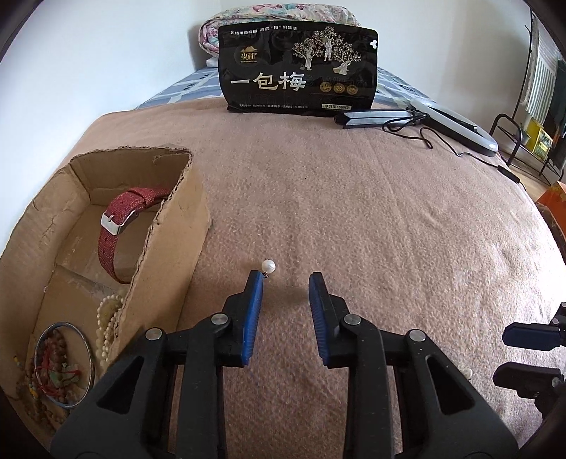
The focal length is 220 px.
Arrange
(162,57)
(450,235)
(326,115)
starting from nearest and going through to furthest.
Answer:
(450,235), (326,115), (162,57)

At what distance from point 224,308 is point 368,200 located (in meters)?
0.153

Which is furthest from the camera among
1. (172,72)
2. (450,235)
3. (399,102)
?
(172,72)

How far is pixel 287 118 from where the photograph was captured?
296 millimetres

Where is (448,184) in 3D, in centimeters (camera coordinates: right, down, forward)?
(20.5, -5.4, 21.1)

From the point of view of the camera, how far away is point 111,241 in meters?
0.084

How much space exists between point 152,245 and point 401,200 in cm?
20.2

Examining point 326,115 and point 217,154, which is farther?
point 326,115

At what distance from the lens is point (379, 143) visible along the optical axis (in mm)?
259

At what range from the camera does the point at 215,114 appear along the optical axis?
0.310 m

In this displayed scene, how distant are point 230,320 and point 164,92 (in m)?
0.744

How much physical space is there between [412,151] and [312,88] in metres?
0.169

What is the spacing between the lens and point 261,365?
0.102 m

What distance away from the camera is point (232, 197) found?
0.185m

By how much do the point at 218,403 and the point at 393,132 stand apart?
1.222 feet

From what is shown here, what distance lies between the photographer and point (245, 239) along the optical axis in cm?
15.7

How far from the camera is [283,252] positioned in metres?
0.150

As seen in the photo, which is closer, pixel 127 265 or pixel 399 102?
pixel 127 265

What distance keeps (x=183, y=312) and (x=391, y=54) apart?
5.470 feet

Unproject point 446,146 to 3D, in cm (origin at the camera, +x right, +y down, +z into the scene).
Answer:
(28.5, -14.2, 28.1)

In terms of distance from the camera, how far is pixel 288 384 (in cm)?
9.6

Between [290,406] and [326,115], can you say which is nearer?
[290,406]

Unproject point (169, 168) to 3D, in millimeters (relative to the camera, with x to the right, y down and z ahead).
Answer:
(-77, -41, 130)
